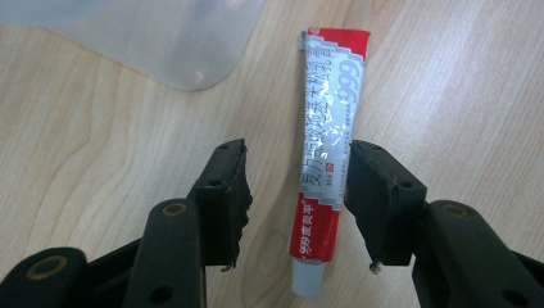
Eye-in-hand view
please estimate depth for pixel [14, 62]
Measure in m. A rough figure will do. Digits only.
0.16

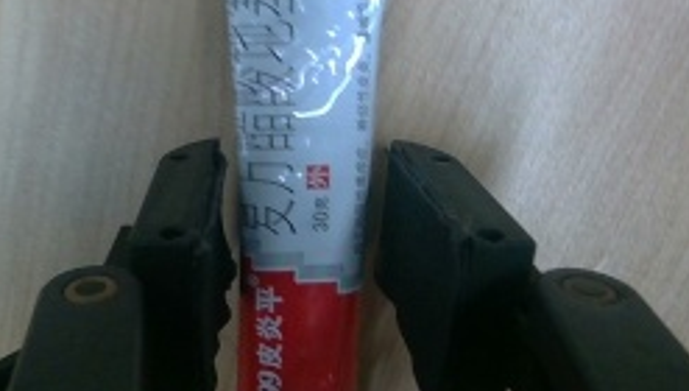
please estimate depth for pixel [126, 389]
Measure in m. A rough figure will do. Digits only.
0.05

